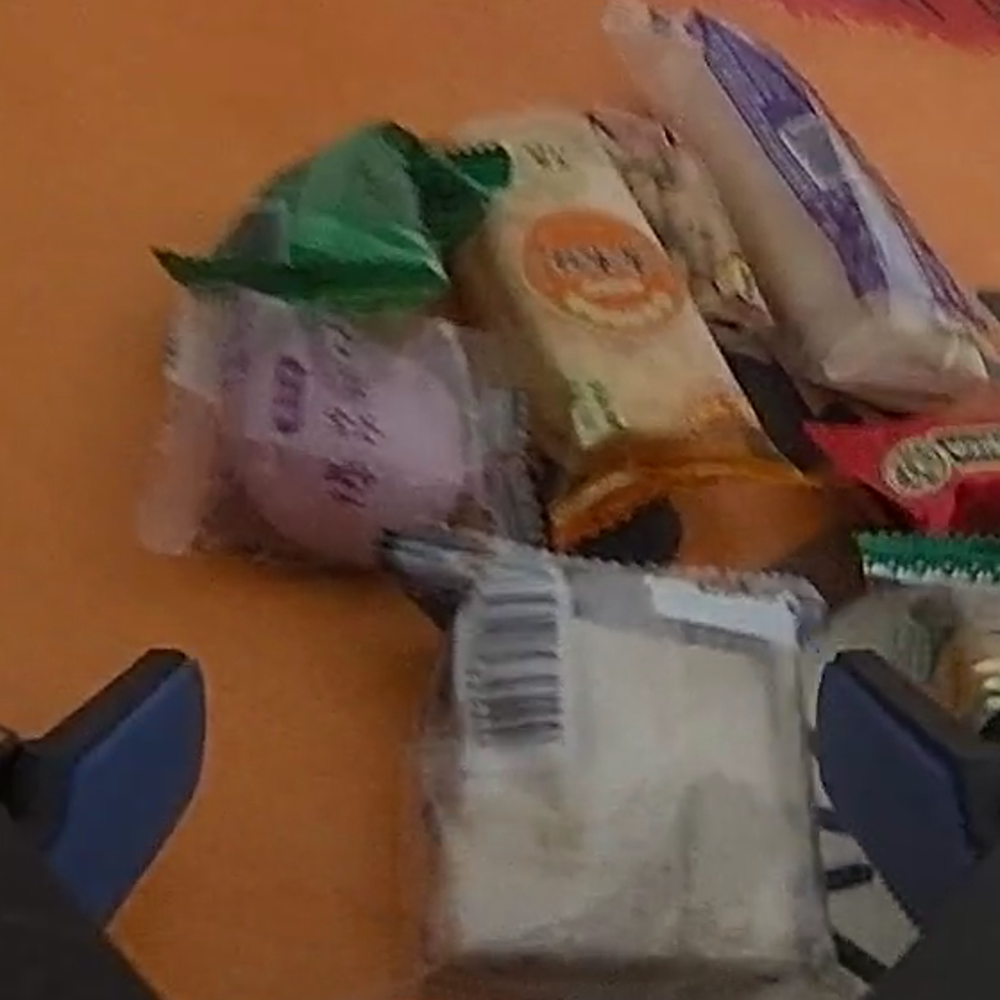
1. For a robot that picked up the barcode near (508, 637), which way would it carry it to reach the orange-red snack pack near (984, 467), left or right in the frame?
right
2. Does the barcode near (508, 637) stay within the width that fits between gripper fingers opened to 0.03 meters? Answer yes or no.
yes
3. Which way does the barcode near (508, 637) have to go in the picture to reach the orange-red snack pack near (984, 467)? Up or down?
up
